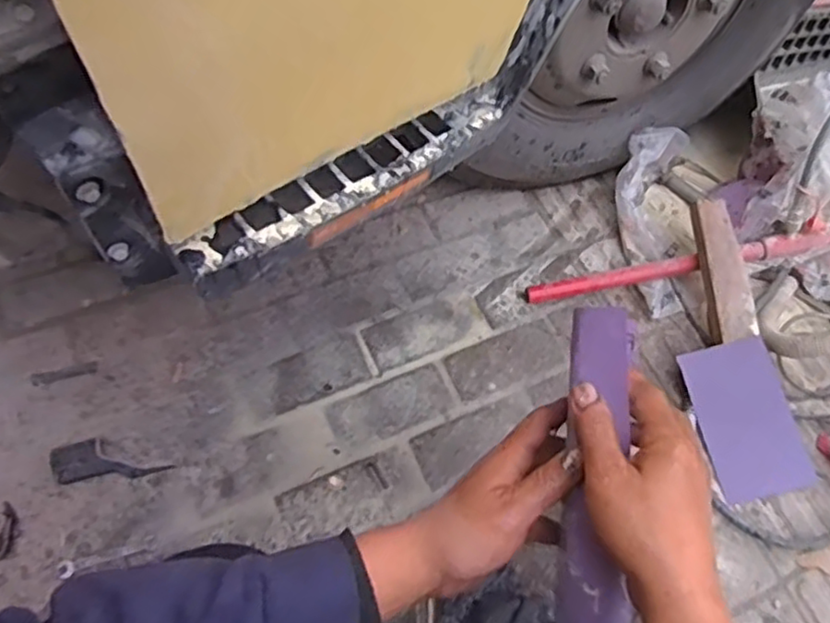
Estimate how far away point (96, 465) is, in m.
0.929
